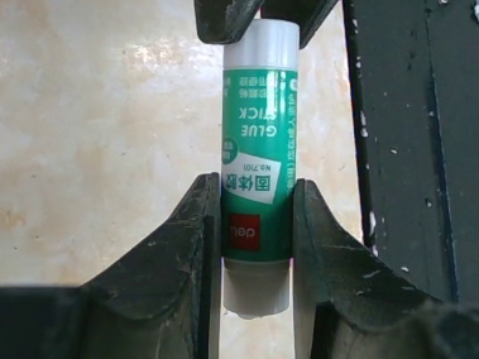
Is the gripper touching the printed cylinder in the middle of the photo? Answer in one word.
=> Yes
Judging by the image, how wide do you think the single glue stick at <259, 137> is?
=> roughly 1.9 centimetres
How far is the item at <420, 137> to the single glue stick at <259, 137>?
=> roughly 27.1 centimetres
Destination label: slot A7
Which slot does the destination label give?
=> Slot A7
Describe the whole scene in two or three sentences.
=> A green and white glue stick is held upside down between two dark gripper fingers, with another dark gripping part at its upper end. Behind it is a pale, glossy, mottled surface. A dark structure with scuffed edges runs down the right side.
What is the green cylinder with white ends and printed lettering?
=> A glue stick
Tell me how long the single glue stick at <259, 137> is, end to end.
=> roughly 7.3 centimetres
